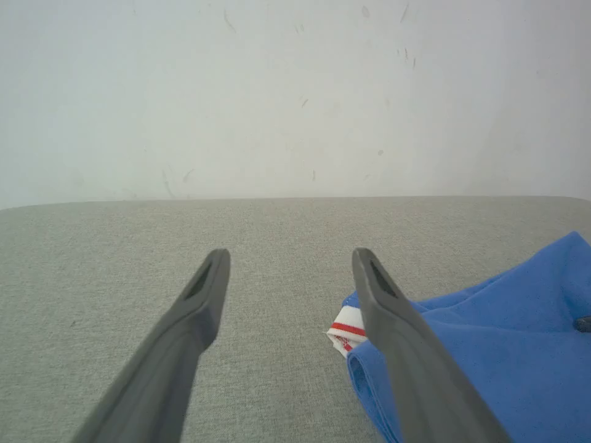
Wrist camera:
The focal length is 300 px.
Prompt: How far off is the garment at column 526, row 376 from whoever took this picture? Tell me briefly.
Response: I'd say 18.4cm.

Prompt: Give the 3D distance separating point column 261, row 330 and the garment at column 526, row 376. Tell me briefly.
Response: Straight line: 18.2cm.

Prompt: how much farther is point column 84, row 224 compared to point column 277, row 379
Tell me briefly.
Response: Close to 16.9cm.

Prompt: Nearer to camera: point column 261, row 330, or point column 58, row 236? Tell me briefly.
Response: Point column 261, row 330 is nearer.

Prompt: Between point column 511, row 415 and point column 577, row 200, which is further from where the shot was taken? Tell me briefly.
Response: That's point column 577, row 200.

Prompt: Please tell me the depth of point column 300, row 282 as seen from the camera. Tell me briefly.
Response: Roughly 26.8cm from the viewpoint.

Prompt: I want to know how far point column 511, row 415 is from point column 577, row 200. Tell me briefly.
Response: roughly 55.5cm

